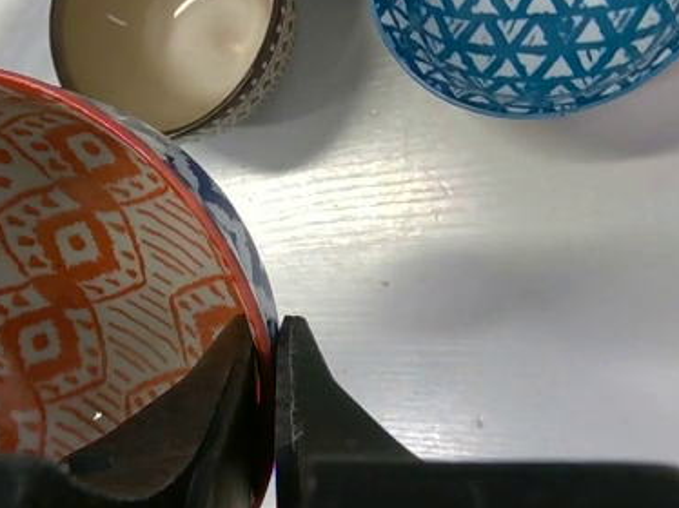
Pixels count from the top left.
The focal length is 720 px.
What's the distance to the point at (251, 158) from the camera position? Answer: 13.1 inches.
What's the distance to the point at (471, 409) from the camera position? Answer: 11.5 inches.
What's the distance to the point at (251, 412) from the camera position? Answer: 4.2 inches.
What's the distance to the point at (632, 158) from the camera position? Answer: 10.9 inches.
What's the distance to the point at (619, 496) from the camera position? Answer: 1.3 inches.
